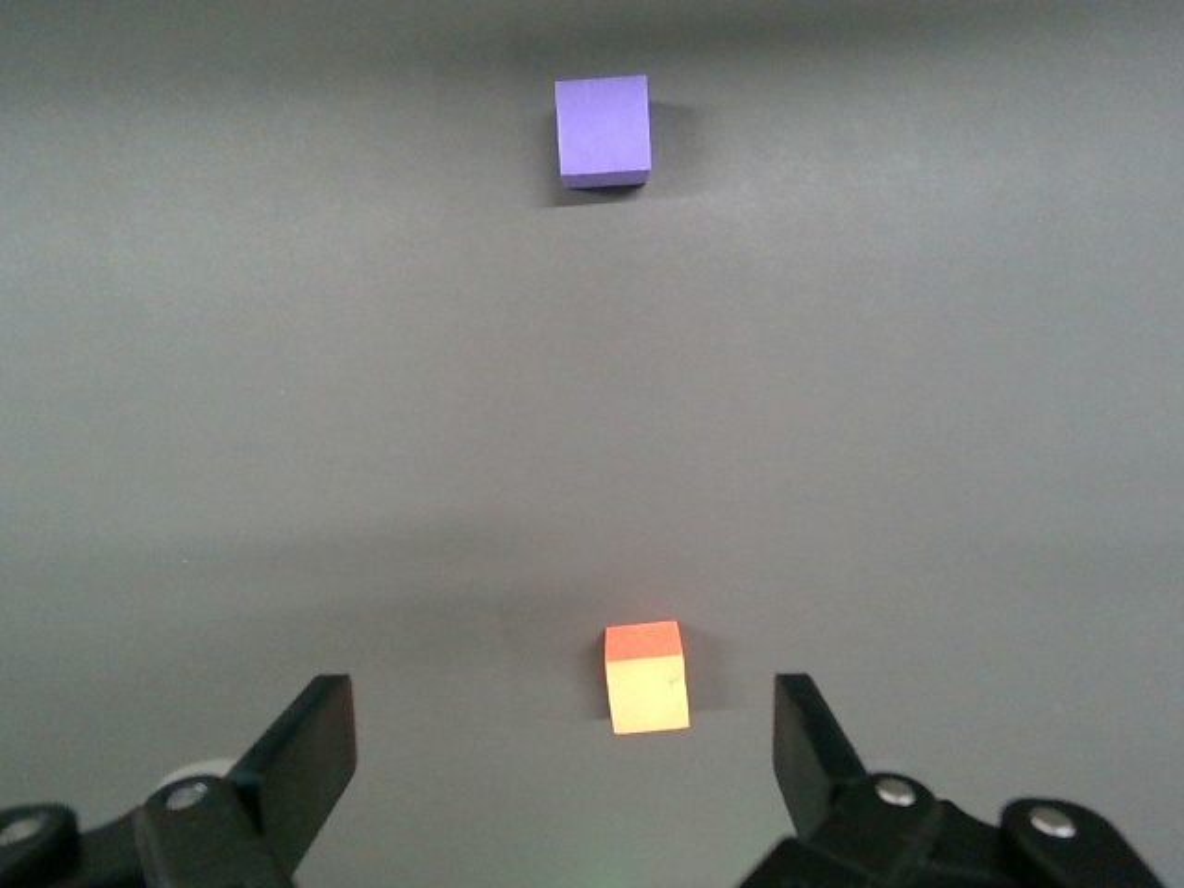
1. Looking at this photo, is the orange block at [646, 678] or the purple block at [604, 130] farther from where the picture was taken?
orange block
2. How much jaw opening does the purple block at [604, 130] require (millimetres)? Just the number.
61
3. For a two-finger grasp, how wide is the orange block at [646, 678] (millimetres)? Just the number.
63
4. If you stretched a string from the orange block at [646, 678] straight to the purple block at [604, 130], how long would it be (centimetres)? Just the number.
40
